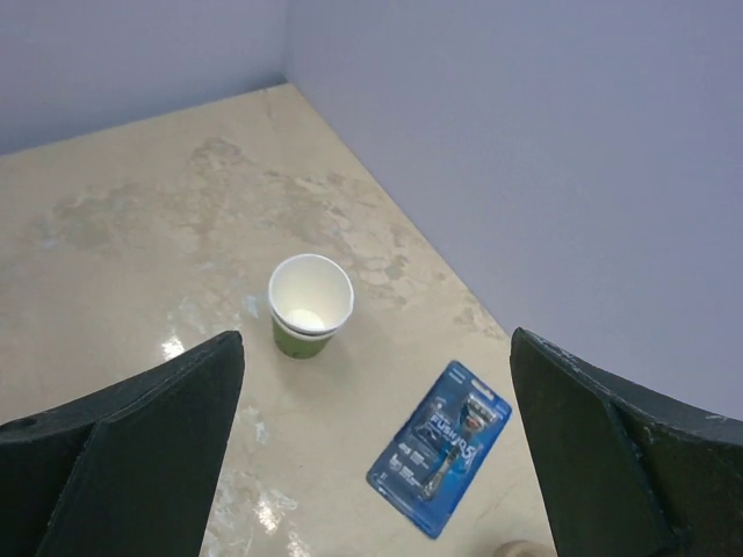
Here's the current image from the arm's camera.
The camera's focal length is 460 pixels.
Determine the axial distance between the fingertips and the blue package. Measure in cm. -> about 9.3 centimetres
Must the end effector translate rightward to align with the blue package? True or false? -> true
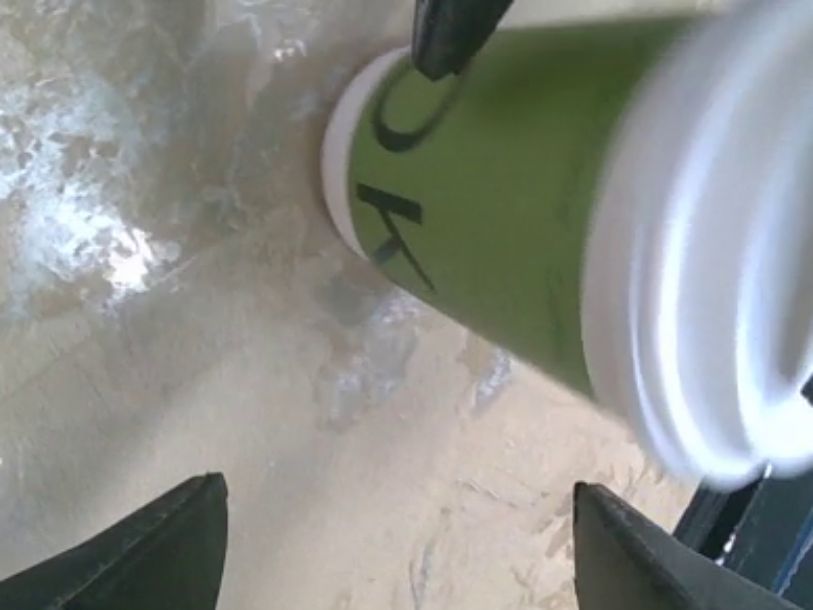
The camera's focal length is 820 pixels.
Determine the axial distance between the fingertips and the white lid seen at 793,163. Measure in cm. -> about 1.9 centimetres
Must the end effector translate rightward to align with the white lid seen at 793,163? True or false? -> true
